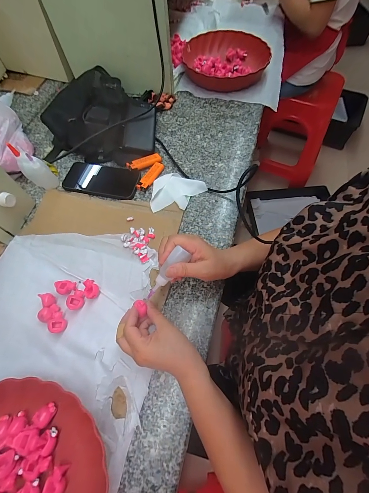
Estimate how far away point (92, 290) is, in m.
0.378
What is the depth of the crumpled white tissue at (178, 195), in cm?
50.0
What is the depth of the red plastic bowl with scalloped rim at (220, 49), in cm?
67.1
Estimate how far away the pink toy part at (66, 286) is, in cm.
38.9
